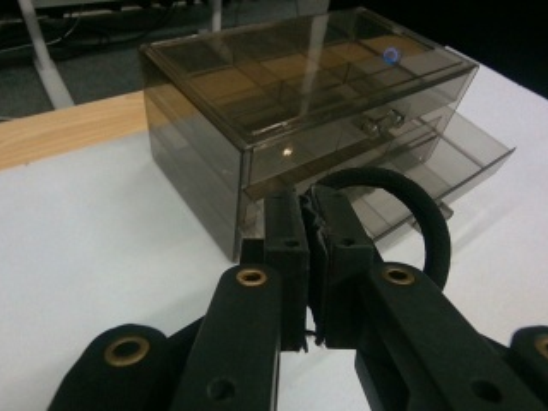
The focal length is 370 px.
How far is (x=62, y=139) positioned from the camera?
0.359 meters

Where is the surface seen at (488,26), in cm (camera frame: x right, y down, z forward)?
(57.0, -47.5, 99.0)

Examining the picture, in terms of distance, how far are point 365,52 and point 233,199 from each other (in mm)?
203

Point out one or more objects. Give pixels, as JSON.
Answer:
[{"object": "black ring", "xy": [416, 213]}]

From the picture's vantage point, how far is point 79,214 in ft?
0.916

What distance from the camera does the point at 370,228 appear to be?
30.7 centimetres

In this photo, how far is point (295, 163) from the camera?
0.232m

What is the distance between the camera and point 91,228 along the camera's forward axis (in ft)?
0.893

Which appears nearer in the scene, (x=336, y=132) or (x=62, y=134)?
(x=336, y=132)

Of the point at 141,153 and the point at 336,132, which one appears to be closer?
the point at 336,132

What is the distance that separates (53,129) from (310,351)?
326 mm

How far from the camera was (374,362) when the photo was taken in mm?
75

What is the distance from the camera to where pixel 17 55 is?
5.169ft

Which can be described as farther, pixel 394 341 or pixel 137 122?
pixel 137 122

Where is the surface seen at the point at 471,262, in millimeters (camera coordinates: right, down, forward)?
(158, 46, 299)

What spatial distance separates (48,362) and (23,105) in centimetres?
148.5

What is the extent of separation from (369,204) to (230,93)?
0.152 m

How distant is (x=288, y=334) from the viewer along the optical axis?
8.0 cm
